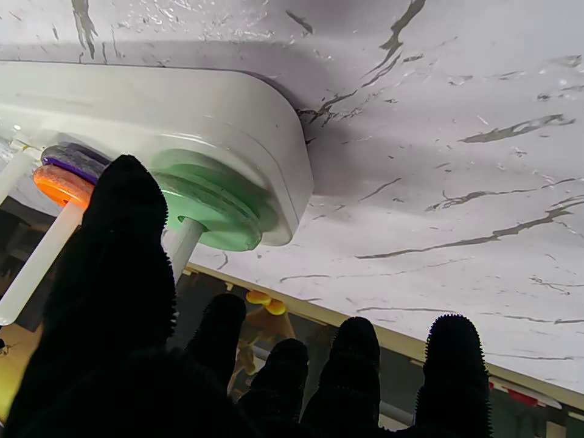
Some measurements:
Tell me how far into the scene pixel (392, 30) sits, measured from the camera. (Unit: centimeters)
roughly 9.2 cm
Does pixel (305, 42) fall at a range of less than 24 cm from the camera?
yes
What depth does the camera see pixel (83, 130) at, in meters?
roughly 0.138 m
